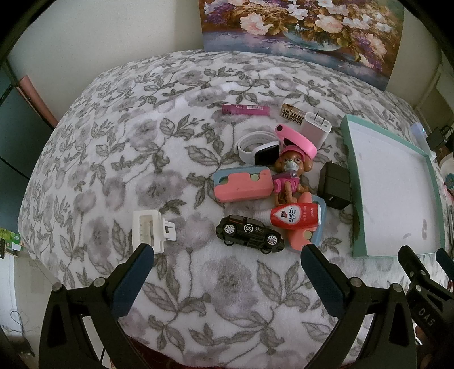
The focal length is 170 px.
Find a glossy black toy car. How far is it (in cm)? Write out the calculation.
Position in the image: (250, 233)
Edge pixels: (216, 226), (283, 241)
Apparent span = √((283 − 216)² + (241 − 226)²) = 69 px
True span ≈ 7.1 cm
Depth = focal length × true span / apparent span = 170 × 7.1 / 69 = 17.5 cm
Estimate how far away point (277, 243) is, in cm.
16.2
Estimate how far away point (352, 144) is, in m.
0.200
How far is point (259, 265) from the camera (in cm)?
18.5
